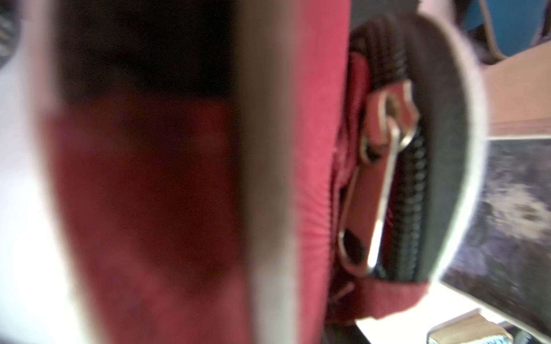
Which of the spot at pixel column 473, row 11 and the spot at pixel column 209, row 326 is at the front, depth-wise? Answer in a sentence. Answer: Between the spot at pixel column 473, row 11 and the spot at pixel column 209, row 326, the lens is nearest to the spot at pixel column 209, row 326.
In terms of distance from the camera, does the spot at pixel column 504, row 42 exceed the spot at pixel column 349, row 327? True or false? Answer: True
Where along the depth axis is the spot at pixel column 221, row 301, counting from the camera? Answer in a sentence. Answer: The camera's distance to the spot at pixel column 221, row 301 comes out to 0.073 meters.
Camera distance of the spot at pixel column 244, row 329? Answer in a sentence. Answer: In this image, the depth of the spot at pixel column 244, row 329 is roughly 0.068 meters.
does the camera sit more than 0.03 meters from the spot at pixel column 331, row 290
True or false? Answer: True
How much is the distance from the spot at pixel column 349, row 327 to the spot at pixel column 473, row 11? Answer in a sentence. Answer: The direct distance between the spot at pixel column 349, row 327 and the spot at pixel column 473, row 11 works out to 0.344 meters.
